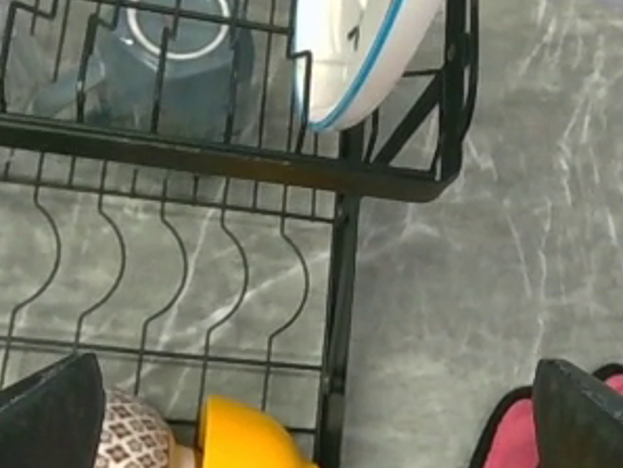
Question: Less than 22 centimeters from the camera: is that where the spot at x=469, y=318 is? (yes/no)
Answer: no

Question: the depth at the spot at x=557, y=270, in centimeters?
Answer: 54.0 centimeters

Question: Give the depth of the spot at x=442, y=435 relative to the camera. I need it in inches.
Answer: 19.5 inches

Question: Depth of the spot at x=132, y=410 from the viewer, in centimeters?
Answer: 37.9 centimeters

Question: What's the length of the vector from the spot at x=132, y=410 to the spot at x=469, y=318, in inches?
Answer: 9.1 inches

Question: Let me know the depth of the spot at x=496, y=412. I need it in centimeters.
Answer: 50.1 centimeters

